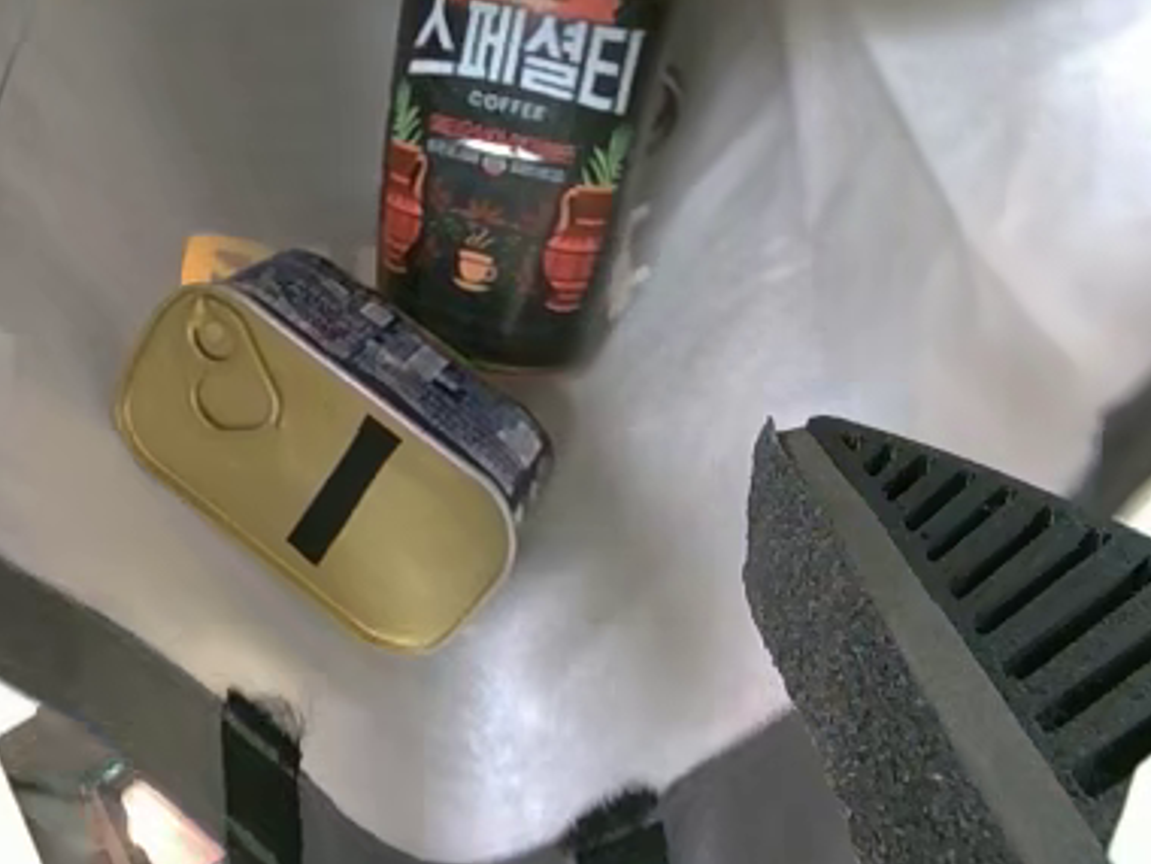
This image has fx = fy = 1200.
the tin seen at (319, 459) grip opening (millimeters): 70
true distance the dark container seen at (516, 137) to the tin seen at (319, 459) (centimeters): 9
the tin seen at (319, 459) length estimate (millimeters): 101
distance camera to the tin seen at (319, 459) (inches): 11
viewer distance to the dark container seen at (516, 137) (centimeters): 29
